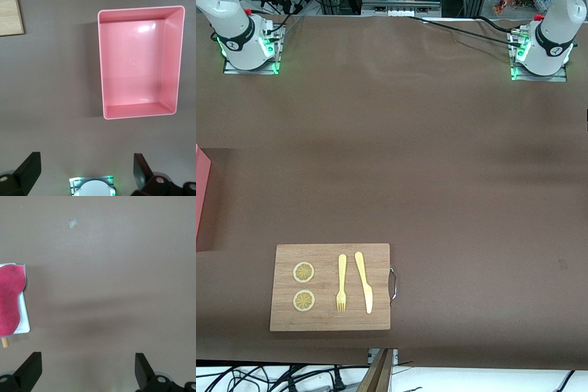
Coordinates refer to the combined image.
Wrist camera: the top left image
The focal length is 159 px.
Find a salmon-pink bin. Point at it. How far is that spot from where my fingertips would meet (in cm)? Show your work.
Where the fingertips would meet: pixel (88, 156), depth: about 16.4 cm
Salmon-pink bin: pixel (177, 61), depth: about 48.0 cm
Forward = object depth - fingertip depth = 48.0 - 16.4 = 31.6 cm
Right of the fingertips: about 25.1 cm
Down from the fingertips: about -17.5 cm
Distance = sqrt(forward^2 + right^2 + down^2) = sqrt(31.6^2 + 25.1^2 + (-17.5)^2) = 44.0 cm
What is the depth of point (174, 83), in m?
0.511
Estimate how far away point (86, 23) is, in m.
0.521
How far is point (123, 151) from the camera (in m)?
0.673
